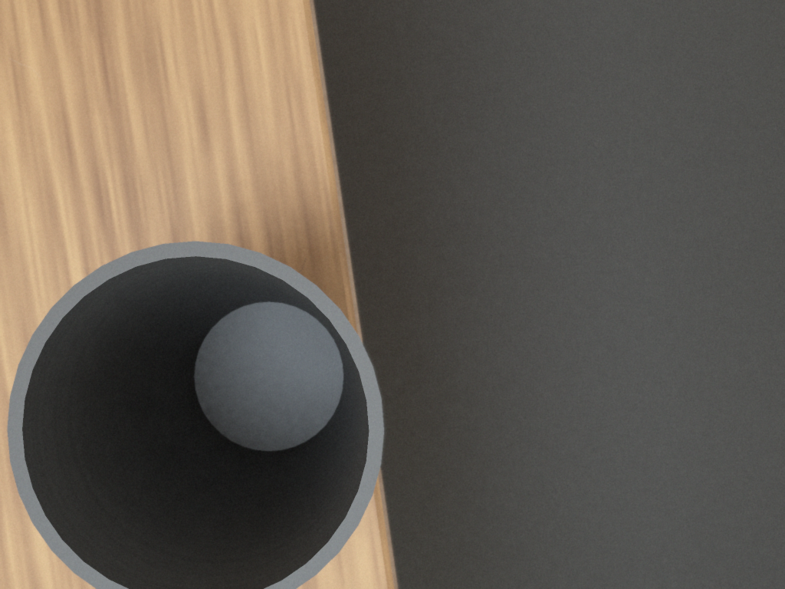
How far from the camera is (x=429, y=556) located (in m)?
1.005

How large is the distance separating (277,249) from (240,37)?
0.067m

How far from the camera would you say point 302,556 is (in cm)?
19.1

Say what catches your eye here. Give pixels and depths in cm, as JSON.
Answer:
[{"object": "cup", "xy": [195, 423], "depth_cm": 28.0}]

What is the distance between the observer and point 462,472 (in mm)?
1003

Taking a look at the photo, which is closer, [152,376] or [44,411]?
[44,411]

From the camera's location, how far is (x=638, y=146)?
0.998 m

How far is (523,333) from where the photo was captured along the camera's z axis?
39.41 inches

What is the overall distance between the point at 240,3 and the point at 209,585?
7.14 inches

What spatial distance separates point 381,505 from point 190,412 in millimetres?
67

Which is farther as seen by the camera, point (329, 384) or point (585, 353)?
point (585, 353)

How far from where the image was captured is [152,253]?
0.607ft

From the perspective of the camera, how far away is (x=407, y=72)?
99.8 cm

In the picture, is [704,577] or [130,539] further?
[704,577]

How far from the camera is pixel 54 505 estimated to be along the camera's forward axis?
0.191 m

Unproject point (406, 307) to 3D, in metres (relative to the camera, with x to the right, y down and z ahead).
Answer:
(0.015, 0.014, 1.001)

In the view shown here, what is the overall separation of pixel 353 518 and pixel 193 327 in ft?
0.347

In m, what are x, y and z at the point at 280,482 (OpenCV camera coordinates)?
(-0.031, 0.051, 0.257)
